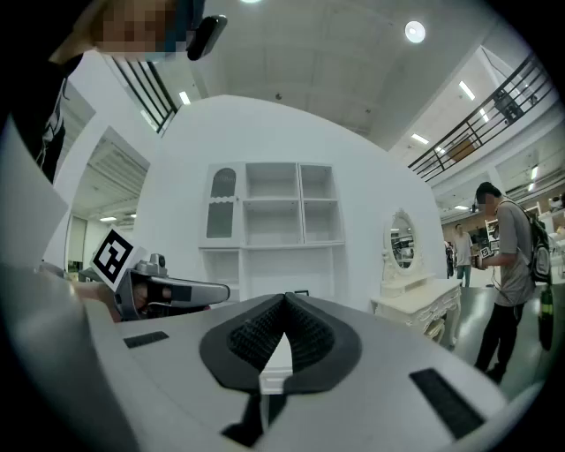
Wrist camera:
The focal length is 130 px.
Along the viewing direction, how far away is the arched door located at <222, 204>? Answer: 90.5 centimeters
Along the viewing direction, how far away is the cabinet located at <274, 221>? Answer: 117.3 centimeters
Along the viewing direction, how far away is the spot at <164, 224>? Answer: 101.7 centimeters
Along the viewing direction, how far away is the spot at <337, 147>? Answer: 144.4 centimeters
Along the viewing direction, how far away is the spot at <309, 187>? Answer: 126.2 centimeters
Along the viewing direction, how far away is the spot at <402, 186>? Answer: 143.3 centimeters
